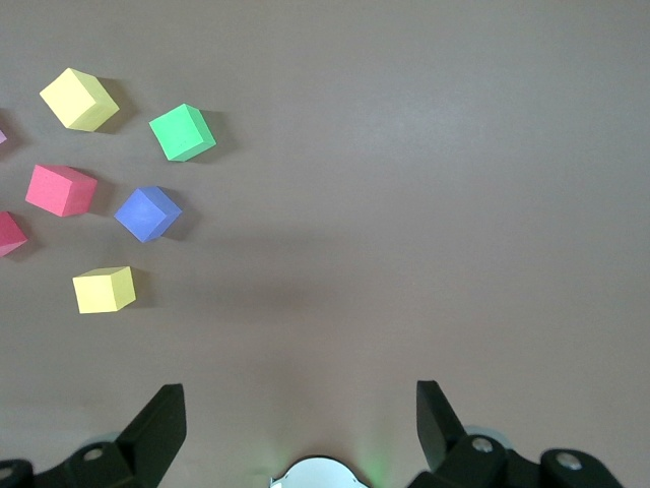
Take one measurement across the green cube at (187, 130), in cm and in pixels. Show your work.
Real size ≈ 7.2 cm
Edges: (161, 144), (204, 122)
Size in pixels = √((204 − 161)² + (144 − 122)²) = 48 px
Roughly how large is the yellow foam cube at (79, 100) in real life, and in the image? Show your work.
Real size ≈ 8.2 cm
Edges: (59, 118), (100, 83)
Size in pixels = √((100 − 59)² + (118 − 83)²) = 54 px
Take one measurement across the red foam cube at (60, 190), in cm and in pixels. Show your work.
Real size ≈ 8.0 cm
Edges: (53, 213), (69, 166)
Size in pixels = √((69 − 53)² + (213 − 166)²) = 50 px
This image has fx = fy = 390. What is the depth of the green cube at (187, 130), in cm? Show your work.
Distance from the camera = focal length × real size / size in pixels = 390 × 7.2 / 48 = 58.5 cm
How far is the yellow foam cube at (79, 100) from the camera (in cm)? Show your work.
Distance from the camera = focal length × real size / size in pixels = 390 × 8.2 / 54 = 59.2 cm
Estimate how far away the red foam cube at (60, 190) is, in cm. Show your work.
Distance from the camera = focal length × real size / size in pixels = 390 × 8.0 / 50 = 62.4 cm
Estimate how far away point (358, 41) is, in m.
0.58
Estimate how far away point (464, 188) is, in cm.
61.8
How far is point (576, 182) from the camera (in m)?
0.61
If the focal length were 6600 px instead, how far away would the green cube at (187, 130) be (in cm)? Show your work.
Distance from the camera = focal length × real size / size in pixels = 6600 × 7.2 / 48 = 990.0 cm
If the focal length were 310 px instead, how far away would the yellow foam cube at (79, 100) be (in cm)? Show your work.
Distance from the camera = focal length × real size / size in pixels = 310 × 8.2 / 54 = 47.1 cm
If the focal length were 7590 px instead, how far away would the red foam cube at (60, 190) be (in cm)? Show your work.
Distance from the camera = focal length × real size / size in pixels = 7590 × 8.0 / 50 = 1214.4 cm
